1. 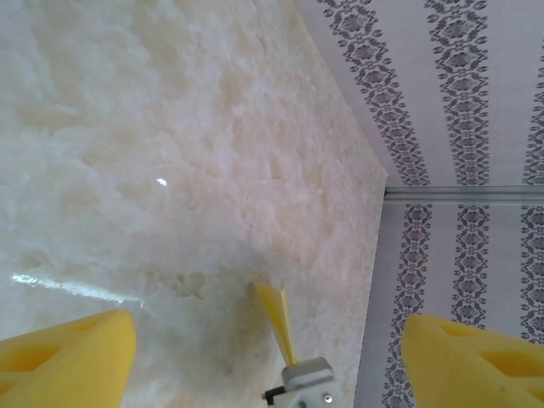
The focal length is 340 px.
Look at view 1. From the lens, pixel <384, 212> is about 980 mm away.
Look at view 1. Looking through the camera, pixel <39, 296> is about 222 mm away.
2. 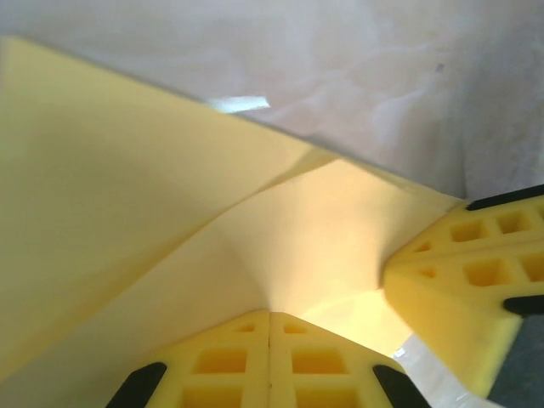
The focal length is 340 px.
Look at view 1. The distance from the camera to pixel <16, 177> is 210 mm.
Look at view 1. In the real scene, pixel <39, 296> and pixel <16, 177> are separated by 80 mm, point to point.
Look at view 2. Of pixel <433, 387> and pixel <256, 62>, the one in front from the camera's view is pixel <256, 62>.
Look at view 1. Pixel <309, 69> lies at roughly 529 mm from the camera.
